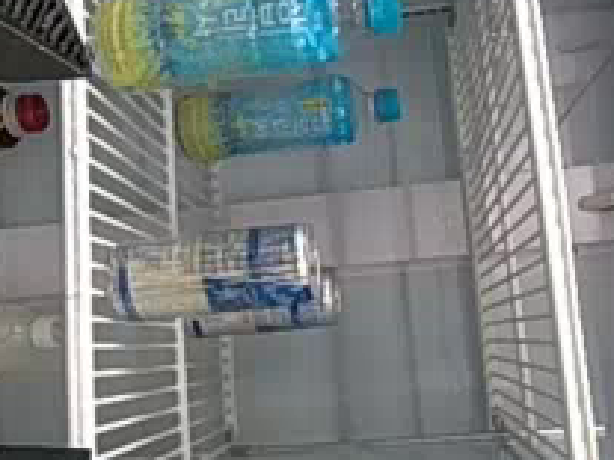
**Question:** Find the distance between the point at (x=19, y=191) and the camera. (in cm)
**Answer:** Approximately 77.9 centimeters.

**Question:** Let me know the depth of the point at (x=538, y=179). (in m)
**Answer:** Approximately 0.363 meters.

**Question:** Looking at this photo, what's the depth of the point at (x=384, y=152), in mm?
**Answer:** Approximately 736 millimeters.

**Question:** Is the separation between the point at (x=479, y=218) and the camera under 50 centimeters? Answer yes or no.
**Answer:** No.

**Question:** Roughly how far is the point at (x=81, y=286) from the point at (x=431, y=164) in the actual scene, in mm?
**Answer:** Approximately 449 millimeters.

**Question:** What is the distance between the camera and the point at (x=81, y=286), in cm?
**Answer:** Approximately 38.6 centimeters.

